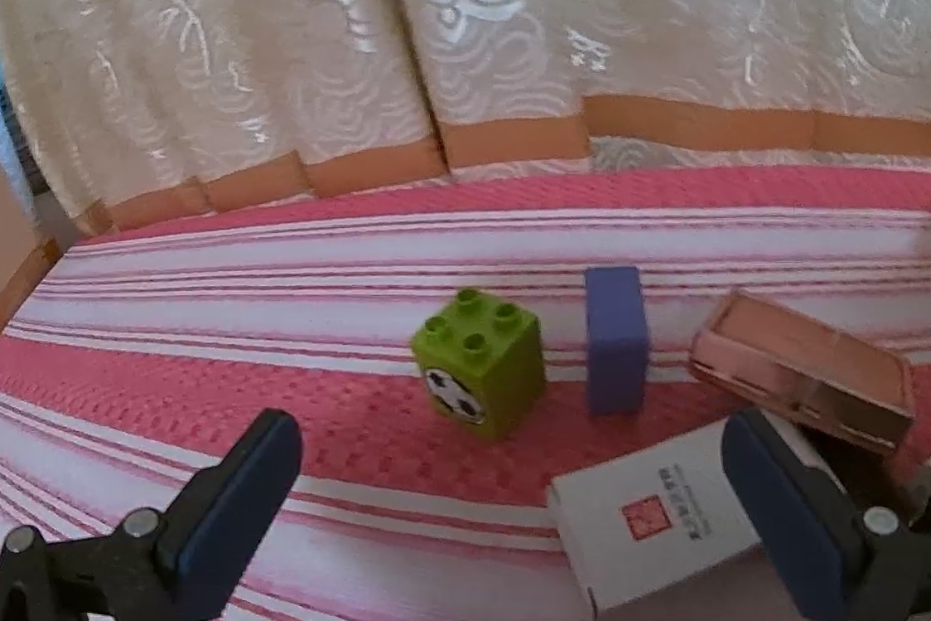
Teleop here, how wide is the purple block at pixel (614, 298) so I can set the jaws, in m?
0.019 metres wide.

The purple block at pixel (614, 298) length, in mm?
Probably 51 millimetres.

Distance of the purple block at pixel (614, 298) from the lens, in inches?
Depth: 6.6 inches.

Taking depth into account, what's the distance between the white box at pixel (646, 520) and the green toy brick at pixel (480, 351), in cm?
Around 6.9 centimetres.

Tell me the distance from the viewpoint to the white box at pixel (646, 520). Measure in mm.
Somewhere near 118 millimetres.

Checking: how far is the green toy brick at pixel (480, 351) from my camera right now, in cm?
15.2 centimetres, roughly.

